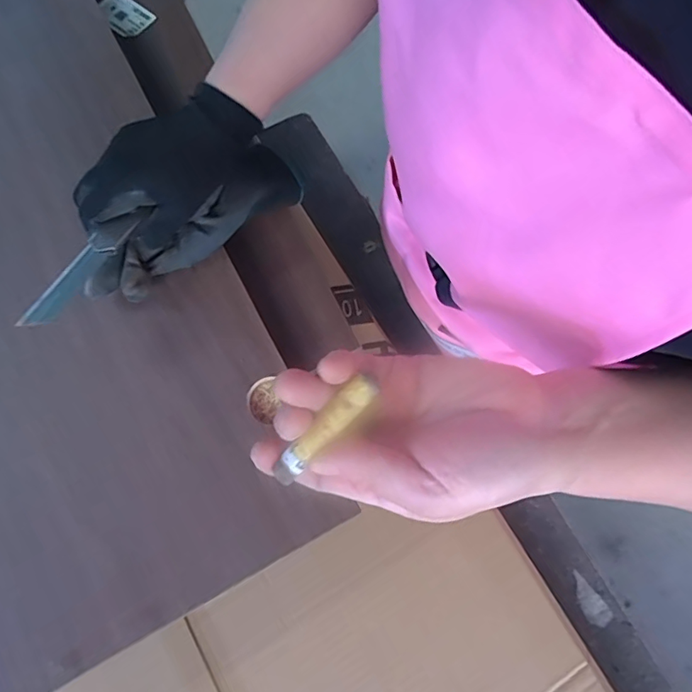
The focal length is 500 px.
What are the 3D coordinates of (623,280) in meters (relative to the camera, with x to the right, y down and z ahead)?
(0.115, -0.028, 0.208)

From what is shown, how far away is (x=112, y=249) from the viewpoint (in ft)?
1.11

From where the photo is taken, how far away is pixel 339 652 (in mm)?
429

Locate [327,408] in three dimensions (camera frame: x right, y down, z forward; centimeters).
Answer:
(-0.9, 2.9, 23.3)

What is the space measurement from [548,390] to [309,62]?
287 millimetres

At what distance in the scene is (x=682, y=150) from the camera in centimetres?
16.6

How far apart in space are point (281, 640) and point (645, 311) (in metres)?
0.39

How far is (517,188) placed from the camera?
0.731 feet

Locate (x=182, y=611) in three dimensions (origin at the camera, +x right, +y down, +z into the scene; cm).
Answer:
(-10.7, 17.2, 32.9)

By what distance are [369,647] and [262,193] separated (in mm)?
390

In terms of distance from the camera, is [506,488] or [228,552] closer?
[506,488]

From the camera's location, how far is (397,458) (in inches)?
8.89

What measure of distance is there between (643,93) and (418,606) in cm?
41.3

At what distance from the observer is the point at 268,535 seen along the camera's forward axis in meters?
0.34

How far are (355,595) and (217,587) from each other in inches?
5.89

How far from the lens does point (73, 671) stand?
12.46 inches

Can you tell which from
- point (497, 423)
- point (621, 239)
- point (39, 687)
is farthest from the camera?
point (39, 687)

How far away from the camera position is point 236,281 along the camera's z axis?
0.39 meters

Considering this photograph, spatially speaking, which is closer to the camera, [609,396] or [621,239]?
[621,239]

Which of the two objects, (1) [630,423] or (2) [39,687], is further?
(2) [39,687]

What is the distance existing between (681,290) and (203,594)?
32.1cm

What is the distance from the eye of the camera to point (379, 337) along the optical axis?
50.2 cm

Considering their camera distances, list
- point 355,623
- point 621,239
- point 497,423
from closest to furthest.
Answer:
point 621,239
point 497,423
point 355,623
